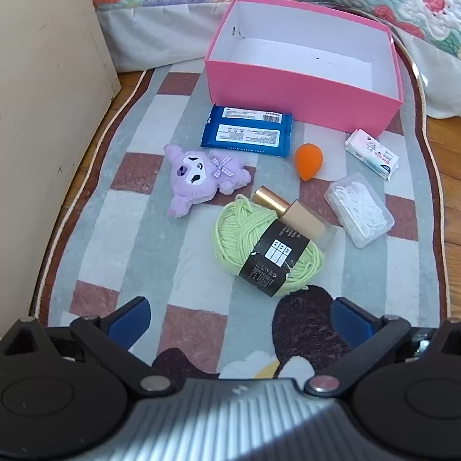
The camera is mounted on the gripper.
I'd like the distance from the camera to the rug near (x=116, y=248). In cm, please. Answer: 34.7 cm
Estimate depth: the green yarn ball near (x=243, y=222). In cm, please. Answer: 28.2 cm
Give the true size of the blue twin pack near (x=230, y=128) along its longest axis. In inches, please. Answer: 4.9 in
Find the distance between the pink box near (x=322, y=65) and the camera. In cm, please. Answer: 46.1 cm
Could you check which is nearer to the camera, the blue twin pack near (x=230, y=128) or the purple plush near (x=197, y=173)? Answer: the purple plush
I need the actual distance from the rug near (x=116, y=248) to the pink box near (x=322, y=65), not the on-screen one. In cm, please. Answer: 47.3 cm
